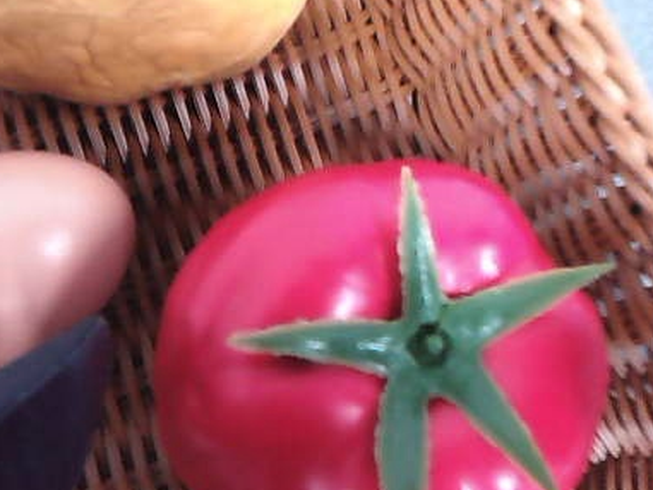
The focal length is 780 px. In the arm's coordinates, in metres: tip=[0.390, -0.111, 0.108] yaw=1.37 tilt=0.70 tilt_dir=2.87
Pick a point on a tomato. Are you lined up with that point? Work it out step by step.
Tomato: pixel (273, 437)
Going straight down, the gripper lands at: (392, 333)
Offset right in the image ≈ -0.018 m
Offset up in the image ≈ -0.015 m
Image right, in the arm's axes = (cos(yaw), sin(yaw)) = (cos(1.37), sin(1.37)) = (0.199, 0.980)
Image up, in the arm's axes = (-sin(yaw), cos(yaw)) = (-0.980, 0.199)
Move = offset right · image right + offset up · image up = -0.018 · (0.199, 0.980) + (-0.015) · (-0.980, 0.199) = (0.011, -0.021) m
Goal = tip + move = (0.390, -0.111) + (0.011, -0.021) = (0.401, -0.132) m
Distance to move = √(0.011² + (-0.021)²) = 0.024 m
Lined up (within 0.02 m)? 0.024 ≥ 0.02, so no
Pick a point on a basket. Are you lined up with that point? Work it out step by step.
Basket: pixel (455, 38)
Going straight down, the gripper lands at: (392, 333)
Offset right in the image ≈ 0.018 m
Offset up in the image ≈ 0.075 m
Image right, in the arm's axes = (cos(yaw), sin(yaw)) = (cos(1.37), sin(1.37)) = (0.199, 0.980)
Image up, in the arm's axes = (-sin(yaw), cos(yaw)) = (-0.980, 0.199)
Move = offset right · image right + offset up · image up = 0.018 · (0.199, 0.980) + 0.075 · (-0.980, 0.199) = (-0.070, 0.033) m
Goal = tip + move = (0.390, -0.111) + (-0.070, 0.033) = (0.320, -0.078) m
Distance to move = √((-0.070)² + 0.033²) = 0.077 m
Lined up (within 0.02 m)? 0.077 ≥ 0.02, so no
